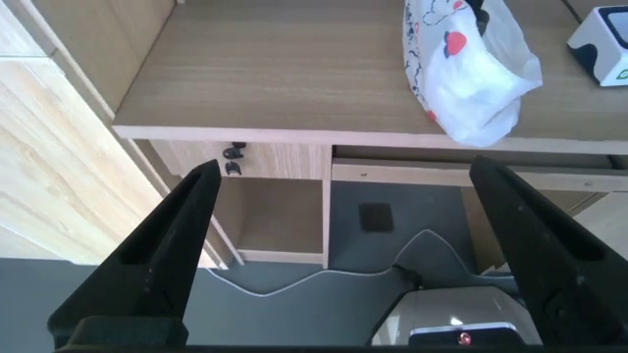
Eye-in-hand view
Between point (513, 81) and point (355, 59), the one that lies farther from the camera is point (355, 59).
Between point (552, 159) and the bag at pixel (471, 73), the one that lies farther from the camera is point (552, 159).
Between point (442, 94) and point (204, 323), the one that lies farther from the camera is point (204, 323).
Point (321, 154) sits 19.8 inches from the camera.
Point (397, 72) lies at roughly 19.8 inches from the camera.
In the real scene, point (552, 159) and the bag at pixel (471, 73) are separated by 11.6 inches, point to point.
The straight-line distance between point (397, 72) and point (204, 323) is 33.9 inches.
